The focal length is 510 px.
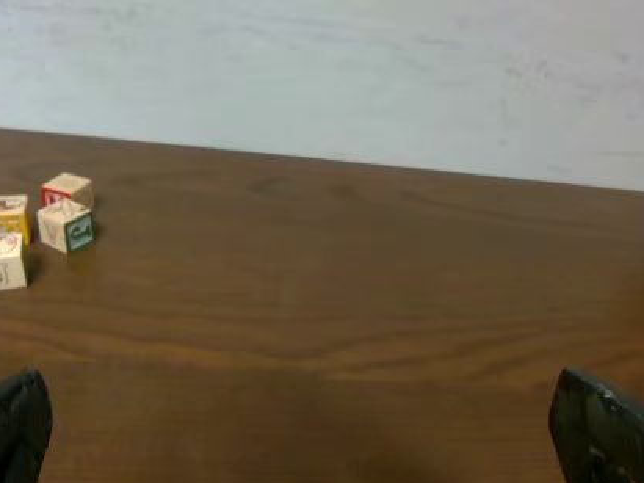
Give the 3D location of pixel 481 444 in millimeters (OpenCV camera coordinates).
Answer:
(92, 118, 303)

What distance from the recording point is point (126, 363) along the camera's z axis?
310 mm

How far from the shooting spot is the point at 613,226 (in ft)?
1.904

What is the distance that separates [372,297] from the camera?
40.6 centimetres

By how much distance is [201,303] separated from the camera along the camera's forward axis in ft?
1.204

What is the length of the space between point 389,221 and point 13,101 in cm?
43.8

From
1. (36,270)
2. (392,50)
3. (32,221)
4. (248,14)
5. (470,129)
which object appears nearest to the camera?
(36,270)

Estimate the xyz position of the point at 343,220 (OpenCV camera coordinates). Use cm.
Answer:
(2.0, -2.1, 50.2)

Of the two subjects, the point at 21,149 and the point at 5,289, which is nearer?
the point at 5,289

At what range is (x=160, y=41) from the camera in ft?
1.728

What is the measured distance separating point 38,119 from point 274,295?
38.2 centimetres

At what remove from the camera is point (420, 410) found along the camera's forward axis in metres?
0.317

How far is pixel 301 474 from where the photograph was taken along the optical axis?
26.8cm

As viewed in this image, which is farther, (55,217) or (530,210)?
(530,210)

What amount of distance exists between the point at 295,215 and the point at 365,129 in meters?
0.173

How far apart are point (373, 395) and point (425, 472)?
0.180ft

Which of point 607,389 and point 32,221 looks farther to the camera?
point 32,221

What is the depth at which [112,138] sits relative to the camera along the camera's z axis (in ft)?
1.897

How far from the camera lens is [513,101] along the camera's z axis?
606mm

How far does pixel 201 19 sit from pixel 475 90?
0.317 metres

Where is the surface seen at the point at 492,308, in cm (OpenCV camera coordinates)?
(13.6, 5.3, 41.7)

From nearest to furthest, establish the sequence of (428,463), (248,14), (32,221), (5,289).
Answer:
(428,463) → (5,289) → (32,221) → (248,14)

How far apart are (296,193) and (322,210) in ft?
0.128
